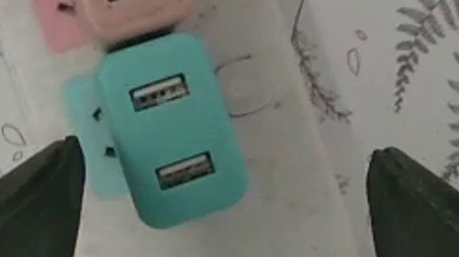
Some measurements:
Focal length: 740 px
What would the teal plug measure tip to tip?
About 4.0 centimetres
Looking at the picture, what's the actual width of the teal plug?
About 2.6 centimetres
Compute the norm of the vector from the teal plug at column 170, row 129 to the white socket strip at column 275, row 200.
About 6.0 centimetres
Tell me: the white socket strip or the teal plug, which is nearer the camera?
The teal plug
